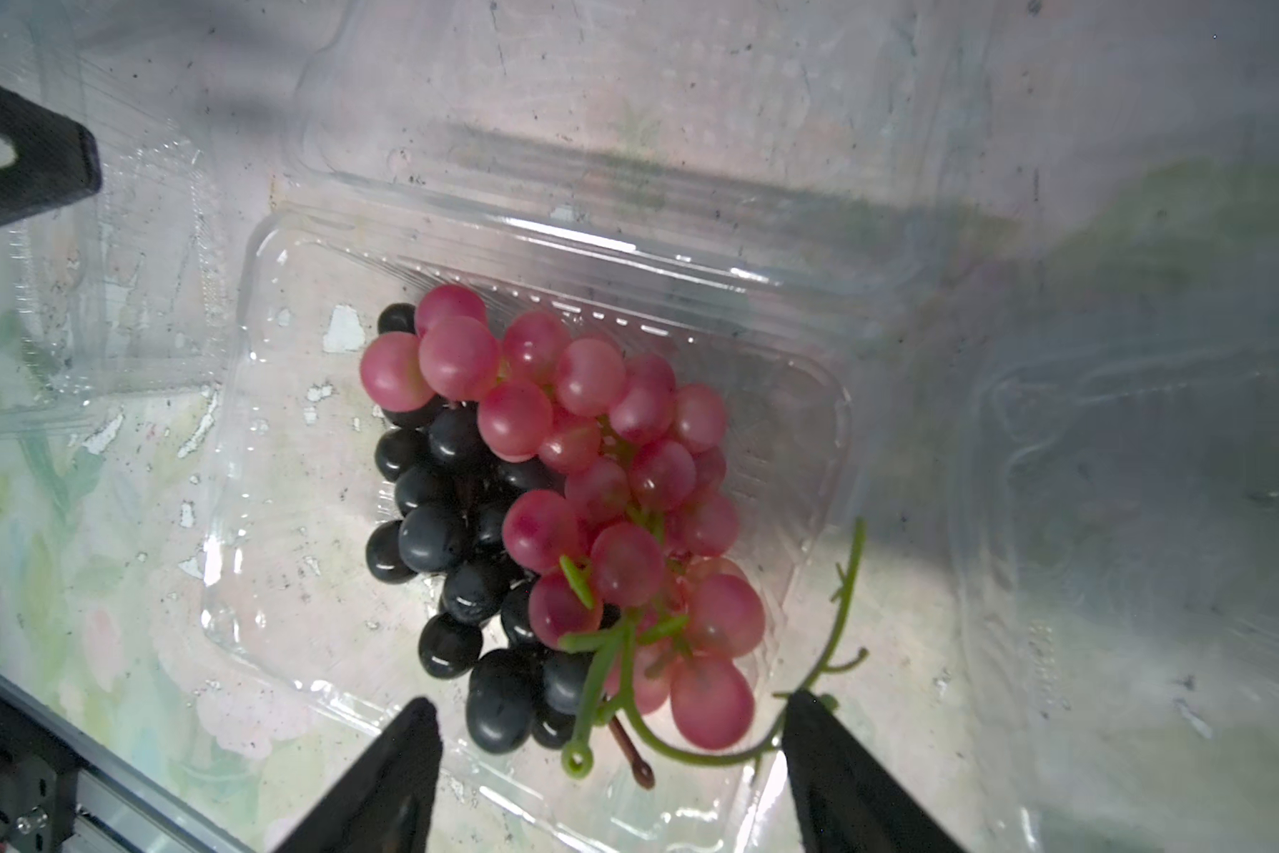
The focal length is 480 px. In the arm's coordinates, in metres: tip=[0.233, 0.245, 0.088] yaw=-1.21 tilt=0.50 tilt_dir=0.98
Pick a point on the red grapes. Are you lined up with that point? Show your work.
Red grapes: pixel (574, 470)
Where the gripper would land: (618, 668)
Gap right in the picture ≈ -0.016 m
Gap up in the picture ≈ 0.040 m
Picture right, in the arm's axes = (cos(yaw), sin(yaw)) = (cos(-1.21), sin(-1.21)) = (0.353, -0.936)
Picture up, in the arm's axes = (-sin(yaw), cos(yaw)) = (0.936, 0.353)
Move = gap right * picture right + gap up * picture up = -0.016 * (0.353, -0.936) + 0.040 * (0.936, 0.353) = (0.032, 0.029) m
Target = tip + move = (0.233, 0.245) + (0.032, 0.029) = (0.265, 0.274) m
Length of the move = sqrt(0.032^2 + 0.029^2) = 0.043 m
Lined up (within 0.02 m)? 0.043 >= 0.02, so no
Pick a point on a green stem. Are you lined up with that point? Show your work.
Green stem: pixel (846, 581)
Where the gripper would land: (618, 668)
Gap right in the picture ≈ 0.057 m
Gap up in the picture ≈ 0.005 m
Picture right, in the arm's axes = (cos(yaw), sin(yaw)) = (cos(-1.21), sin(-1.21)) = (0.353, -0.936)
Picture up, in the arm's axes = (-sin(yaw), cos(yaw)) = (0.936, 0.353)
Move = gap right * picture right + gap up * picture up = 0.057 * (0.353, -0.936) + 0.005 * (0.936, 0.353) = (0.025, -0.052) m
Target = tip + move = (0.233, 0.245) + (0.025, -0.052) = (0.258, 0.193) m
Length of the move = sqrt(0.025^2 + (-0.052)^2) = 0.058 m
Lined up (within 0.02 m)? 0.058 >= 0.02, so no
